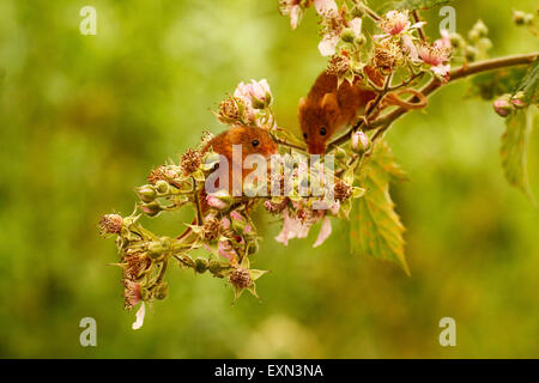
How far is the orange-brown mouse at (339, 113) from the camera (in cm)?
72.1
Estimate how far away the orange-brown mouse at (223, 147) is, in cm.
69.0
